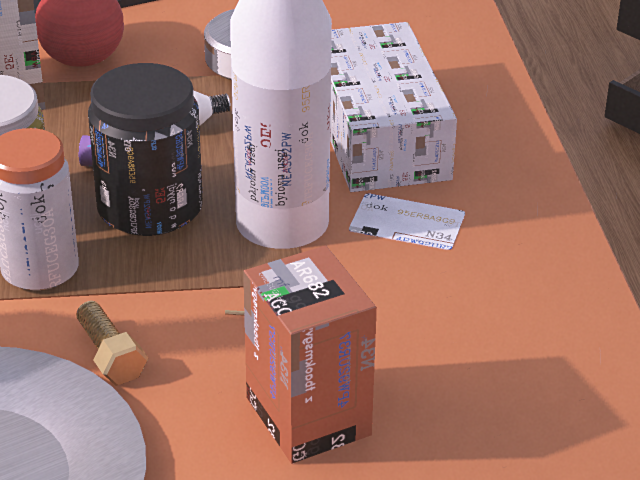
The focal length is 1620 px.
the box located at (388, 110) z distance from camera (feet): 4
true distance the box located at (388, 110) to the bolt located at (111, 345) (feet): 1
point-to-point distance the jar located at (35, 211)–point (604, 153) (feet): 6
the jar located at (35, 211) depth estimate (feet): 4
